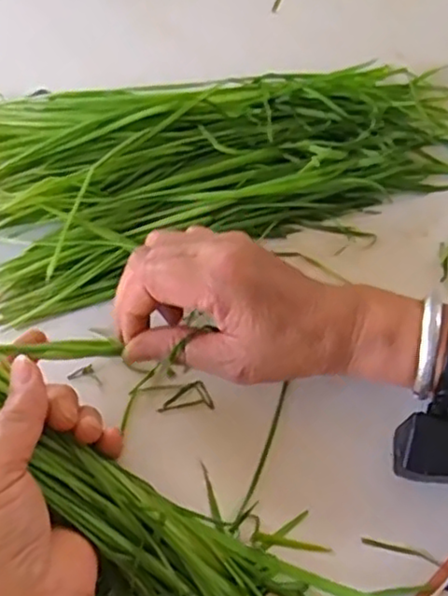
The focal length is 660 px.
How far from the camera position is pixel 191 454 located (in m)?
0.367

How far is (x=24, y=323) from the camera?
0.409 meters

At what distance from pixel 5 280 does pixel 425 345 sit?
24.7 cm

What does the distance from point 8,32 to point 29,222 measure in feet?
0.663

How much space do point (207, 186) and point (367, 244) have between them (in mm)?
110

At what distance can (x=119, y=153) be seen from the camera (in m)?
0.426

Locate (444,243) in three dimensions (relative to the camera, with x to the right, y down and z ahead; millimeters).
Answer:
(146, -35, 425)

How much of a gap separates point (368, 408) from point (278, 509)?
76mm

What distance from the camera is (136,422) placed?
1.212ft

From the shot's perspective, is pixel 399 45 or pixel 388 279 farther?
pixel 399 45

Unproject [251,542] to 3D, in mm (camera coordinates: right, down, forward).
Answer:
(15, 127, 344)

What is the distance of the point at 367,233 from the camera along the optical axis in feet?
1.403

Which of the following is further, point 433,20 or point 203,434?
point 433,20

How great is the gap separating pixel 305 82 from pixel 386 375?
21.5 cm

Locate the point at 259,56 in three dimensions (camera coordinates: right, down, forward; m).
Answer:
(0.030, -0.193, 0.530)

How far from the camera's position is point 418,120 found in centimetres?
44.8

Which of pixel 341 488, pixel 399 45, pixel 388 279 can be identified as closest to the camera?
pixel 341 488

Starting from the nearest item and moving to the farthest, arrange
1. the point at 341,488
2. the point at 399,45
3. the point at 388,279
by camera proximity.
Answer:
the point at 341,488 < the point at 388,279 < the point at 399,45

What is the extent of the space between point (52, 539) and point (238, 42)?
0.397 meters

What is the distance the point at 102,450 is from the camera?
1.100 feet

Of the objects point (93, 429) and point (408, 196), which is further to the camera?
point (408, 196)

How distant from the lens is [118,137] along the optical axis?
430 mm

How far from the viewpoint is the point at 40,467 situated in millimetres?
320
